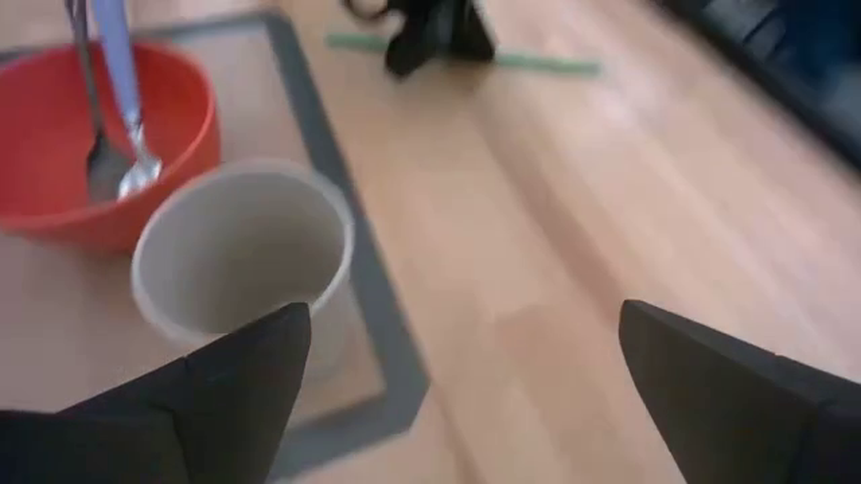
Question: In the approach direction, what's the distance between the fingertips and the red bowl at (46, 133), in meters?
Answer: 0.197 meters

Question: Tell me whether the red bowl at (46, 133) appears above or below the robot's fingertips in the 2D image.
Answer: above

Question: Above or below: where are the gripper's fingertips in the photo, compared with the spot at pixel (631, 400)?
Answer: above

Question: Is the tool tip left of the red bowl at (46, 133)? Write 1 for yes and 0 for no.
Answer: 0

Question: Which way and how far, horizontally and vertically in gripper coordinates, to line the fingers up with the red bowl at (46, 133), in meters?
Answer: 0.264 meters to the left, 0.024 meters up

